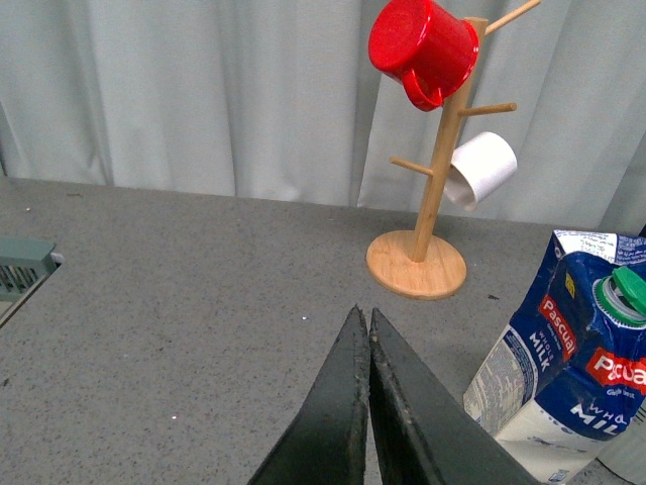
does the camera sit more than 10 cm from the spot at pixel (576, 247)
Yes
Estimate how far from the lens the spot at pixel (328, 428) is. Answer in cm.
Approx. 6.2 cm
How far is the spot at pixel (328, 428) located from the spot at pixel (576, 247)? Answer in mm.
Approx. 235 mm
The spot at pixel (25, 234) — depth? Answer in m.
Approx. 0.542 m
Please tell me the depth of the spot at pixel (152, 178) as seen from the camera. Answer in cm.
Approx. 64.6 cm
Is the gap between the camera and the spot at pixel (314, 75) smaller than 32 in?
Yes
